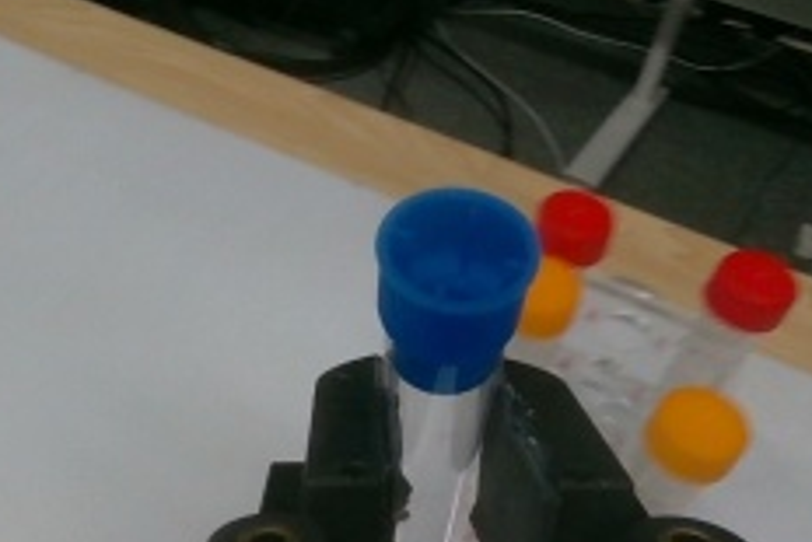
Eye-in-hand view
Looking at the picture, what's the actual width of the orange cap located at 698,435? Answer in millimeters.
19 millimeters
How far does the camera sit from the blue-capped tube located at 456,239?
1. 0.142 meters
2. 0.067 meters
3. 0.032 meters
2. 0.067 meters
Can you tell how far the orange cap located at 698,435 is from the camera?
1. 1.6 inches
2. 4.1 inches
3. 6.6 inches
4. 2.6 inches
3. 6.6 inches
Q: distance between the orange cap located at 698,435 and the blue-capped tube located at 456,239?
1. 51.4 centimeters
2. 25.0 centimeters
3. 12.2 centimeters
3. 12.2 centimeters
